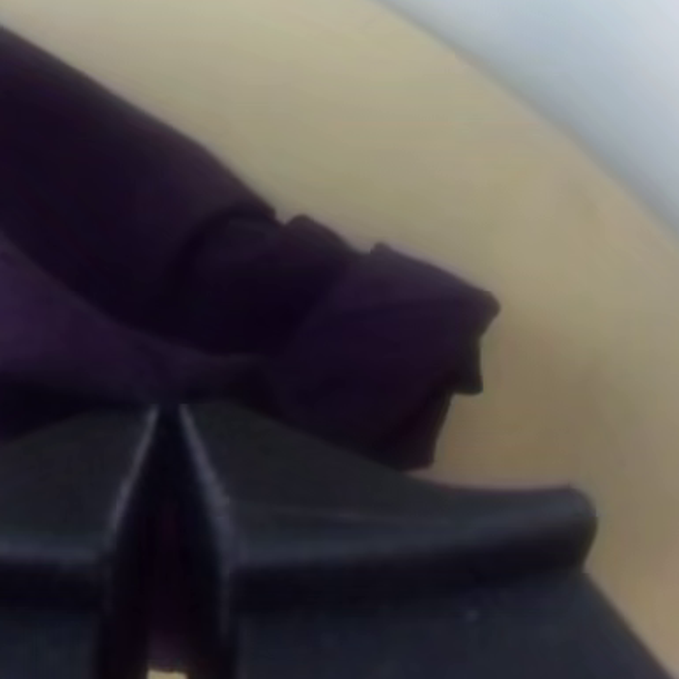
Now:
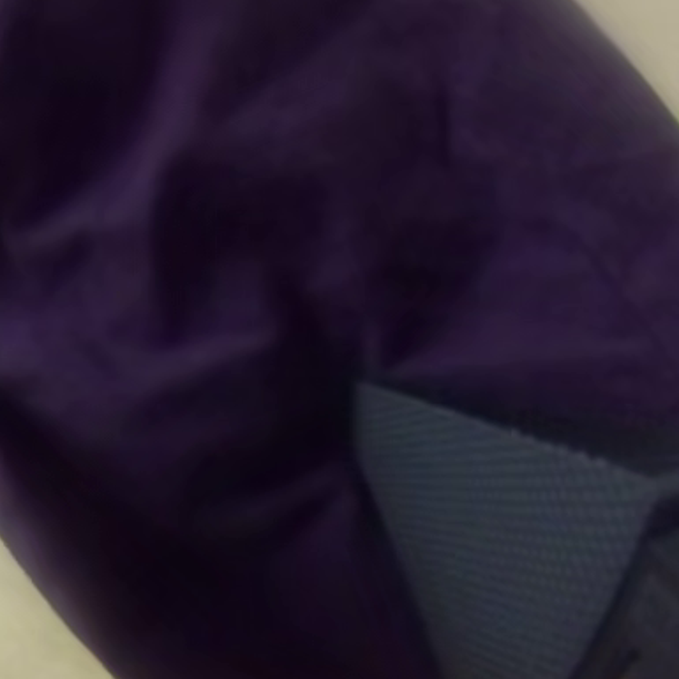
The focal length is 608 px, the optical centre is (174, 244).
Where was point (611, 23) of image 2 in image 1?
[102, 72]
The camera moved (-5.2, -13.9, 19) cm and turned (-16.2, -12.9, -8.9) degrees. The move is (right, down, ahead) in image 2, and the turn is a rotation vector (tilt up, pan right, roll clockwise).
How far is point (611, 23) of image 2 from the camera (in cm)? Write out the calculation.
Same point in image 1: (102, 72)
Lens distortion: too large to triangulate
Estimated depth: about 11.2 cm
